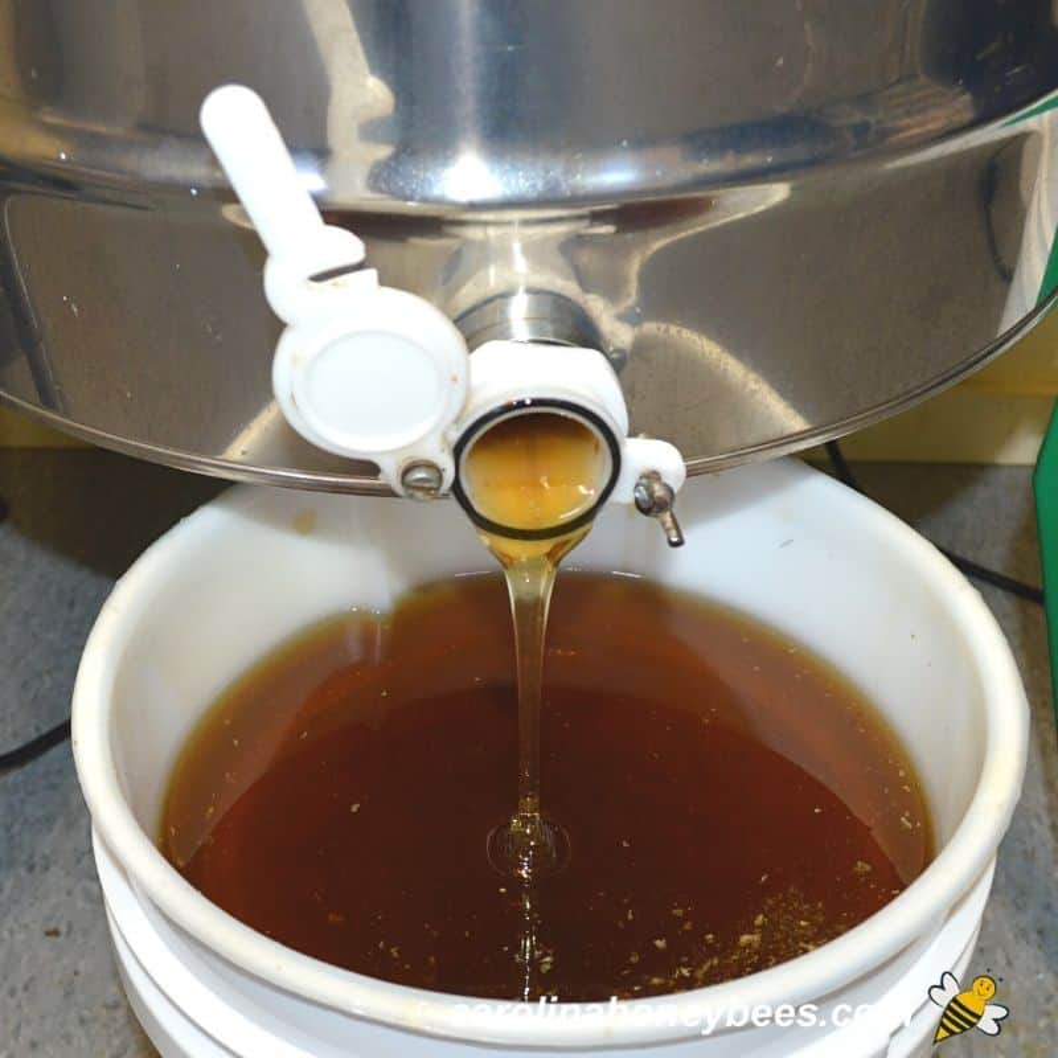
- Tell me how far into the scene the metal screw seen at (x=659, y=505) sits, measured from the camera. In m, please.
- 0.649 meters
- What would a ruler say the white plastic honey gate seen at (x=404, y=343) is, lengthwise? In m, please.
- 0.177 meters
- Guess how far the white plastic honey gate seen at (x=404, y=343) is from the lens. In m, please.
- 0.590 meters
